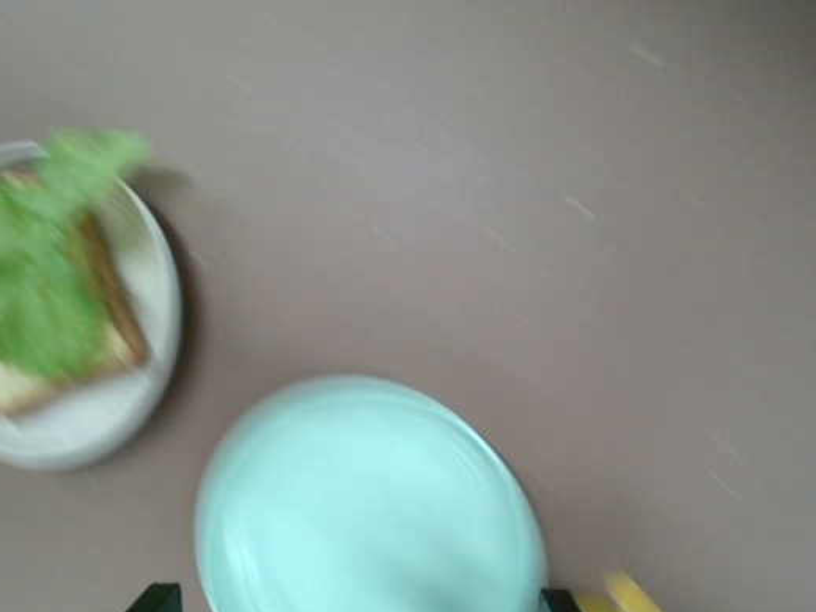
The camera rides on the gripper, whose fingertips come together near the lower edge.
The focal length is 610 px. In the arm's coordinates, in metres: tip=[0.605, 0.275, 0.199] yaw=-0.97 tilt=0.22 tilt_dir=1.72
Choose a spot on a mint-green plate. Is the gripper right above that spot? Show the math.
Mint-green plate: at (373, 562)
Where the gripper would land: (450, 475)
Gap right in the image ≈ -0.049 m
Gap up in the image ≈ -0.055 m
Image right, in the arm's axes = (cos(yaw), sin(yaw)) = (cos(-0.97), sin(-0.97)) = (0.565, -0.825)
Image up, in the arm's axes = (-sin(yaw), cos(yaw)) = (0.825, 0.565)
Move = gap right * image right + gap up * image up = -0.049 * (0.565, -0.825) + (-0.055) * (0.825, 0.565) = (-0.073, 0.009) m
Target = tip + move = (0.605, 0.275) + (-0.073, 0.009) = (0.532, 0.284) m
Length of the move = sqrt((-0.073)^2 + 0.009^2) = 0.074 m
Lined up (within 0.02 m)? 0.074 >= 0.02, so no
